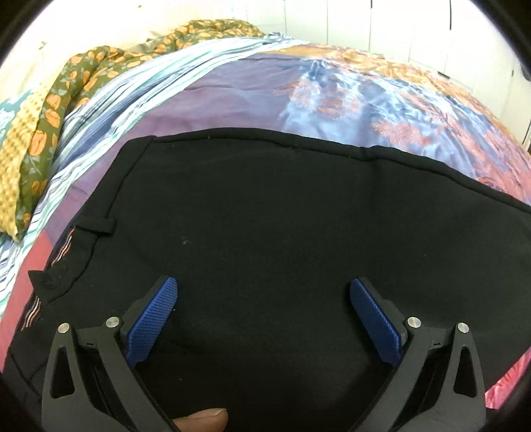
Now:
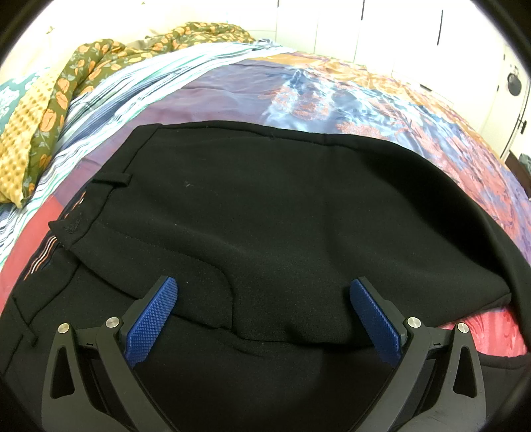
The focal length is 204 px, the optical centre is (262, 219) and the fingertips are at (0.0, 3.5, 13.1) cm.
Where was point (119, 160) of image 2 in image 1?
[104, 194]
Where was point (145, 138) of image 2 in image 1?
[134, 158]
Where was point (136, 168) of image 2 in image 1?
[121, 208]
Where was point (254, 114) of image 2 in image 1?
[269, 116]
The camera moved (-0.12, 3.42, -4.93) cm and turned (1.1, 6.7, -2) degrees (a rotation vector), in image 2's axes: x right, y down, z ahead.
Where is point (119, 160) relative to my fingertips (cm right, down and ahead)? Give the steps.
In image 1: (104, 194)
Lens distortion: noticeable, but triangulation still works here
Corrected for the turn = (104, 194) rotated by (-1.1, -6.7, 2) degrees = (63, 189)
Disparity in x = 63 - 119 = -56 px
Pixels from centre = 63 - 262 = -199 px
Depth = (focal length × move right - pixels from centre × move ahead) / disparity = (204 × (-0.12) - (-199) × (-4.93)) / (-56) = (-24.48 - 981.07) / (-56) = -1005.55 / (-56) = 18.0 cm
Right of the camera ≈ -15.8 cm
Down from the camera ≈ -6.6 cm
From the fingertips = (right, down, depth) - fingertips = (-15.8, -6.6, 18.0) - (0.0, 3.5, 13.1) = (-15.8, -10.1, 4.9) cm
Would closing now pinch that exact spot? no
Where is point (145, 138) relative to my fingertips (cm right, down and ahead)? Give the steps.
In image 1: (134, 158)
Lens distortion: noticeable, but triangulation still works here
Corrected for the turn = (134, 158) rotated by (-1.1, -6.7, 2) degrees = (101, 152)
Disparity in x = 101 - 145 = -44 px
Pixels from centre = 101 - 262 = -161 px
Depth = (focal length × move right - pixels from centre × move ahead) / disparity = (204 × (-0.12) - (-161) × (-4.93)) / (-44) = (-24.48 - 793.73) / (-44) = -818.21 / (-44) = 18.6 cm
Right of the camera ≈ -12.9 cm
Down from the camera ≈ -8.9 cm
From the fingertips = (right, down, depth) - fingertips = (-12.9, -8.9, 18.6) - (0.0, 3.5, 13.1) = (-12.9, -12.4, 5.5) cm
Would closing now pinch that exact spot? no
